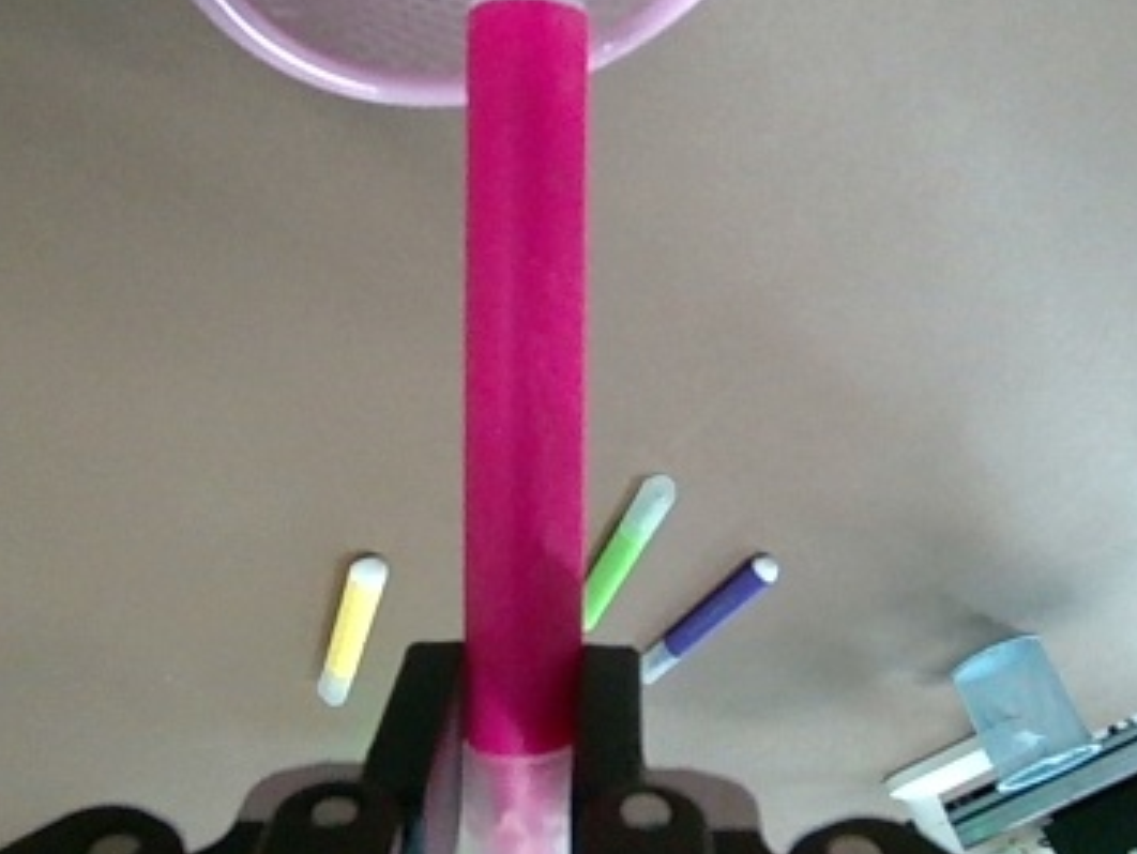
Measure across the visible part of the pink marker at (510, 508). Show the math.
Physical size ~ 1.4 cm
Opposite edges: (468, 508), (584, 509)
Size in the image = sqrt((584 - 468)**2 + (509 - 508)**2) = 116 px
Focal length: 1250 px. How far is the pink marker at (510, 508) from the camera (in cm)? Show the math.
Depth = focal length * physical size / size in the image = 1250 * 1.4 / 116 = 15.1 cm
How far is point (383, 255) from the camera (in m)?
0.370
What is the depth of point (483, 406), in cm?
14.6
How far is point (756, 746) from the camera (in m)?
1.016
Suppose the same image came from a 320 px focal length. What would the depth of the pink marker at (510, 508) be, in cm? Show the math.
Depth = focal length * physical size / size in the image = 320 * 1.4 / 116 = 3.9 cm
